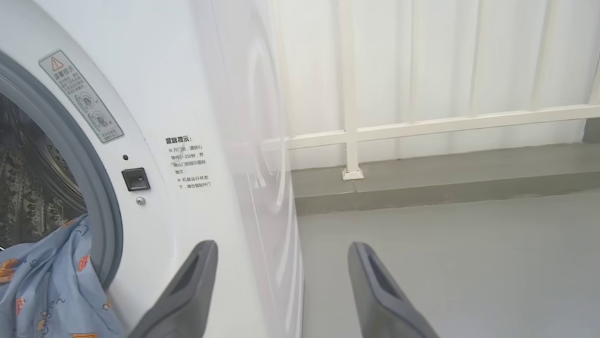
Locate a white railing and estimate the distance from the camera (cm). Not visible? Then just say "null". (483,121), 101 cm
